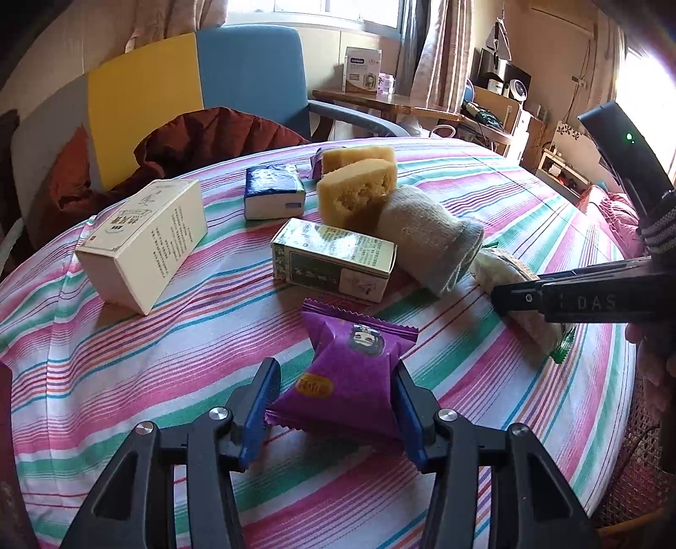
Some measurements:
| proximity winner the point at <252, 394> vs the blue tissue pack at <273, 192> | The point at <252, 394>. |
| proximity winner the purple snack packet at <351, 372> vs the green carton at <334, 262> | The purple snack packet. |
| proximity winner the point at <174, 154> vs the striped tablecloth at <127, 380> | The striped tablecloth at <127, 380>. |
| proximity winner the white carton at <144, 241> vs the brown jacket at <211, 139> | The white carton. |
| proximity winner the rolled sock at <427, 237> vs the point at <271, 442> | The point at <271, 442>. |
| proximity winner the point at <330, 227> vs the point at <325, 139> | The point at <330, 227>. |
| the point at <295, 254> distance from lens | 14.8 cm. |
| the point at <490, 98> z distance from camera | 130.2 cm. |
